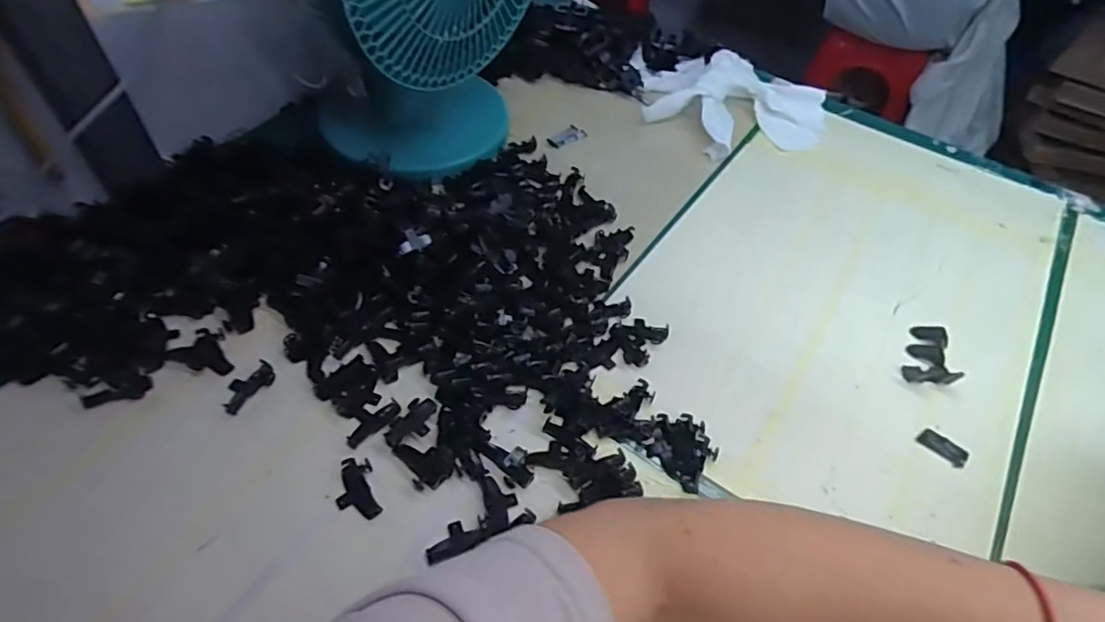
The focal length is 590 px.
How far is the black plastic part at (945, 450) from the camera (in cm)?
43.7
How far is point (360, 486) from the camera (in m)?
0.38
